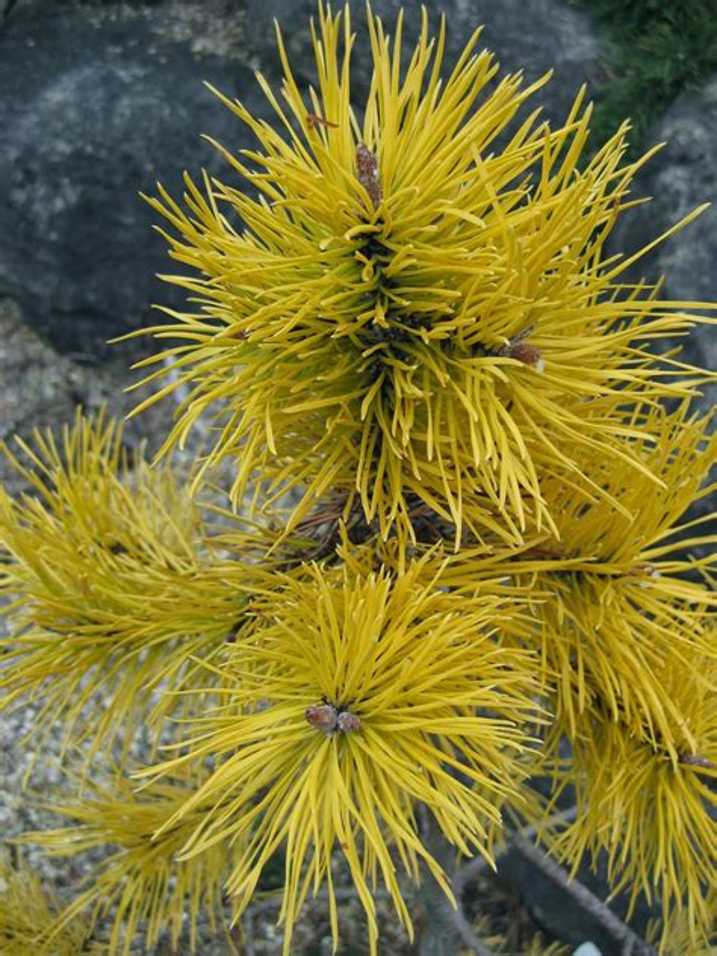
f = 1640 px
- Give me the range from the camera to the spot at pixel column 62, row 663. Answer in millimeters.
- 488 mm
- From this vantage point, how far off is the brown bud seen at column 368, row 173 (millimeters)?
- 383 mm
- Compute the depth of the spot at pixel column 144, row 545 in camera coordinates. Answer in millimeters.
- 512 mm
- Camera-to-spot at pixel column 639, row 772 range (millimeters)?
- 452 mm
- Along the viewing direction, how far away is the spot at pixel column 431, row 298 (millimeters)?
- 398 mm
